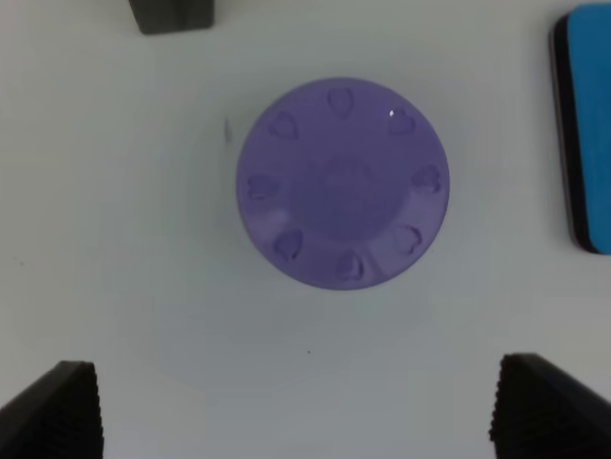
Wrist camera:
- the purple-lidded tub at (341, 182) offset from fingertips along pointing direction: 10.8 cm.
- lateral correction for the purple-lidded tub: Right.
